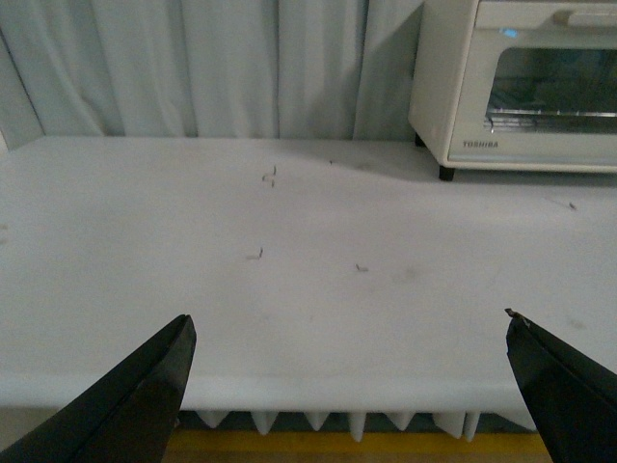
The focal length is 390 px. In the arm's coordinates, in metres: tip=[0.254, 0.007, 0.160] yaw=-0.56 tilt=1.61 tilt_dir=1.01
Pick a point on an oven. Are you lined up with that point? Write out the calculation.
Oven: pixel (476, 68)
Going straight down, the gripper lands: below the picture
Error right in the picture ≈ 0.182 m
Error up in the picture ≈ 0.396 m
Picture right, in the arm's axes = (cos(yaw), sin(yaw)) = (cos(-0.56), sin(-0.56)) = (0.847, -0.531)
Picture up, in the arm's axes = (-sin(yaw), cos(yaw)) = (0.531, 0.847)
Move = error right × picture right + error up × picture up = 0.182 × (0.847, -0.531) + 0.396 × (0.531, 0.847) = (0.364, 0.239) m
New position = tip + move = (0.254, 0.007) + (0.364, 0.239) = (0.618, 0.246) m
Length of the move = √(0.364² + 0.239²) = 0.435 m
Lined up (within 0.02 m)? 0.435 ≥ 0.02, so no
